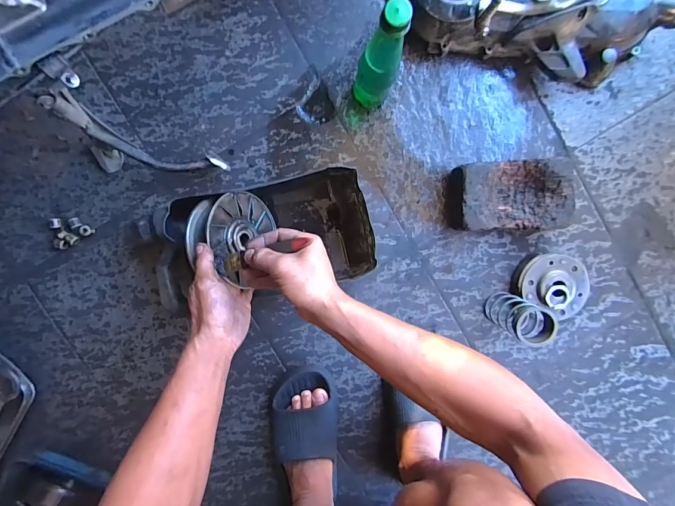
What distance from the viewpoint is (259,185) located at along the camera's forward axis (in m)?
0.570

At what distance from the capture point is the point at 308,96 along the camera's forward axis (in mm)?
557

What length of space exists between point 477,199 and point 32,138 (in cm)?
72.0

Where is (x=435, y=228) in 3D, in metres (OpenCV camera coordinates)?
(0.167, -0.041, 0.581)

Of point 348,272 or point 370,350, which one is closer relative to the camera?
point 370,350

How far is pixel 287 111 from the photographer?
55.9 cm

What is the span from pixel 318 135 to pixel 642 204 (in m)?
0.552

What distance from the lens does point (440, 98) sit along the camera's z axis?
22.12 inches

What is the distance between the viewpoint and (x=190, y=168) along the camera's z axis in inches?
20.32

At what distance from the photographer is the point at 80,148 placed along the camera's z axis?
21.81 inches

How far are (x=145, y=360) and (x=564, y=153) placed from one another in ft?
2.605

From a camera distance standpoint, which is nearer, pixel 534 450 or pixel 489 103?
pixel 534 450

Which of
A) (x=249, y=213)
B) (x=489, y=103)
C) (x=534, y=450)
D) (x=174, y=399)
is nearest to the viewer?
(x=534, y=450)

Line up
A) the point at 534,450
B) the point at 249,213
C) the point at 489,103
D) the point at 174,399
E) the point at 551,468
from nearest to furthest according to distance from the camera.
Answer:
the point at 551,468 → the point at 534,450 → the point at 174,399 → the point at 249,213 → the point at 489,103

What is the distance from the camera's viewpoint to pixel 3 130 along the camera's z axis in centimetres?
54.9

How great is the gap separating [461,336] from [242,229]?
0.412m

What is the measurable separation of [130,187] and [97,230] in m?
0.090

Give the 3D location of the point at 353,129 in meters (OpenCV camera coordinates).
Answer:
(0.027, -0.203, 0.564)

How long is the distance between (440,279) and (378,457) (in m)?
0.336

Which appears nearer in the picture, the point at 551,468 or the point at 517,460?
the point at 551,468

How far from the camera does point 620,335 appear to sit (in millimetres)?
605

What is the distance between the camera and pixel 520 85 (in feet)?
1.877

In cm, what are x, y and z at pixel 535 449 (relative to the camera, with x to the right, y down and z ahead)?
(17.5, 17.5, 30.5)
